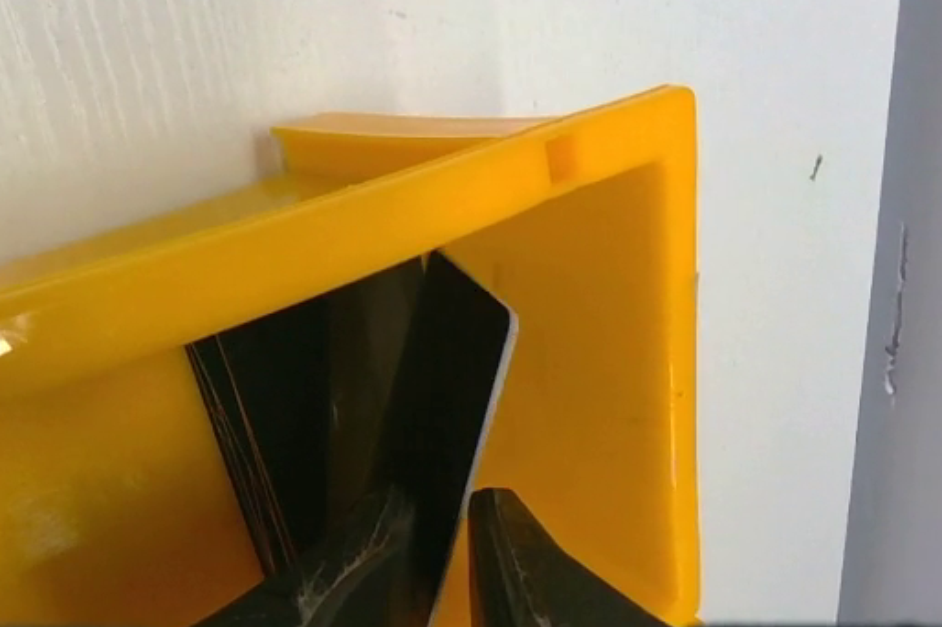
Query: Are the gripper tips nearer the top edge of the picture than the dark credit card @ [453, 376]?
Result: No.
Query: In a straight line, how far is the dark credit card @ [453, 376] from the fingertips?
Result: ~0.03 meters.
